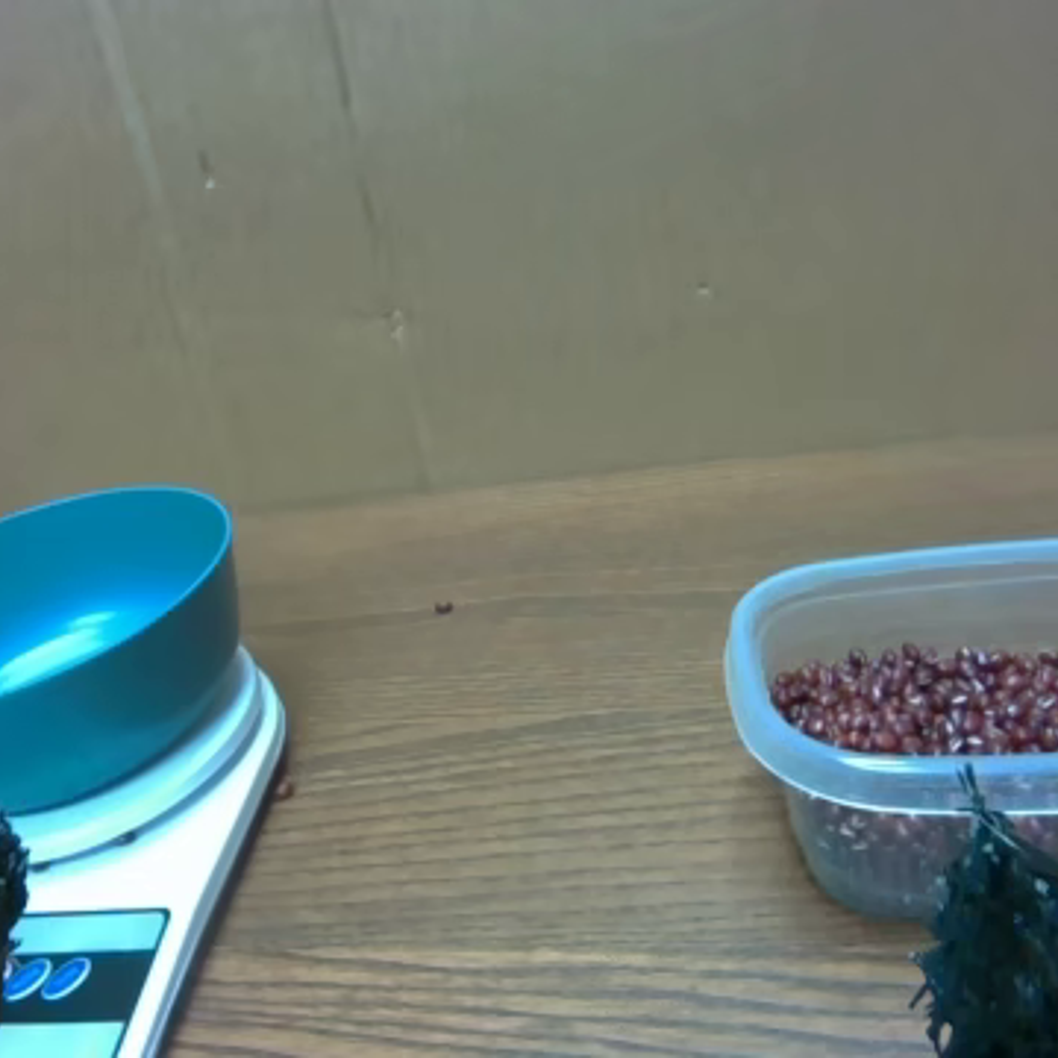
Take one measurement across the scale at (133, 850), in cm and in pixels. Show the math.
Real size ≈ 7.9 cm
Opposite edges: (24, 814), (222, 897)
Apparent size = √((222 − 24)² + (897 − 814)²) = 215 px
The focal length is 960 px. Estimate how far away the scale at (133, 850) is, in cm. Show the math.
Depth = focal length × real size / apparent size = 960 × 7.9 / 215 = 35.3 cm
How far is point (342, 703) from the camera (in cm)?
44.5
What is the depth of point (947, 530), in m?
0.489
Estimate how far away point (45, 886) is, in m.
0.335
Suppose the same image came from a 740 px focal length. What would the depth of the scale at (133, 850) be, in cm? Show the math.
Depth = focal length × real size / apparent size = 740 × 7.9 / 215 = 27.2 cm
